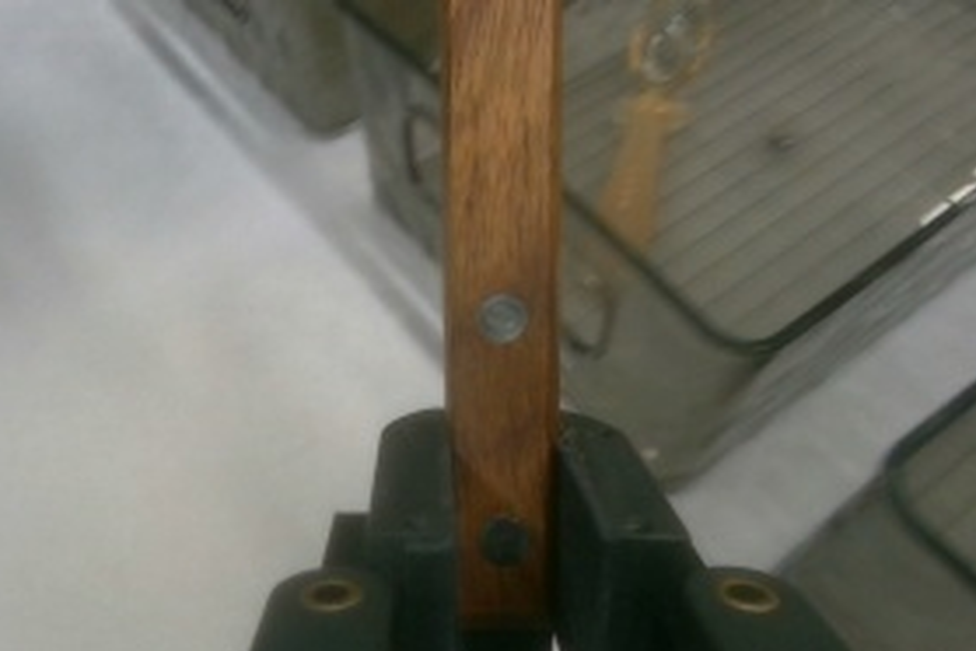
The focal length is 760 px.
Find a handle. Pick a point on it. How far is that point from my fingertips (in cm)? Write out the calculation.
Where the fingertips would meet: at (489, 464), depth ≈ 11.2 cm
Handle: at (501, 264), depth ≈ 8.1 cm
Forward = object depth - fingertip depth = 8.1 - 11.2 = -3.1 cm
Right of the fingertips ≈ -0.1 cm
Down from the fingertips ≈ -2.3 cm
Straight-line distance = √(forward² + right² + down²) = √((-3.1)² + (-0.1)² + (-2.3)²) = 3.9 cm
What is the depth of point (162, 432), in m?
0.232
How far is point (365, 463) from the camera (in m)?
0.224
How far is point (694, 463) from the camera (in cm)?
20.1
